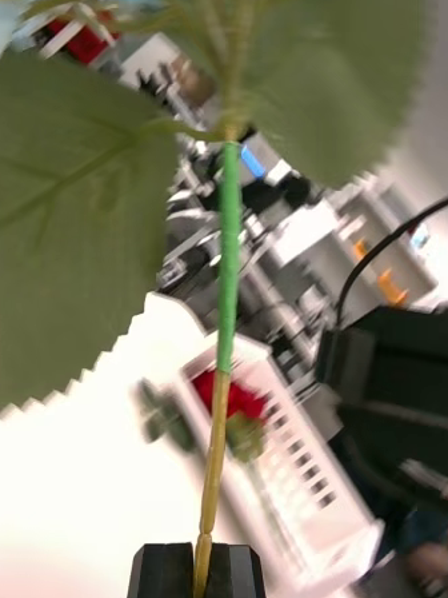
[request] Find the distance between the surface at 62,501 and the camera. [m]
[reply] Looks like 0.434 m.
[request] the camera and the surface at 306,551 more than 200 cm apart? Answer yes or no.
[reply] no
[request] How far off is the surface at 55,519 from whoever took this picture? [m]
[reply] About 0.415 m from the camera.
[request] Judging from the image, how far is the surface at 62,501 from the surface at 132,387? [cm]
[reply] Looks like 25.8 cm.
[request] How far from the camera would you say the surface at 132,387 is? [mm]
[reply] 686 mm or so.
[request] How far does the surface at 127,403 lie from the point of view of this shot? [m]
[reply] Close to 0.648 m.
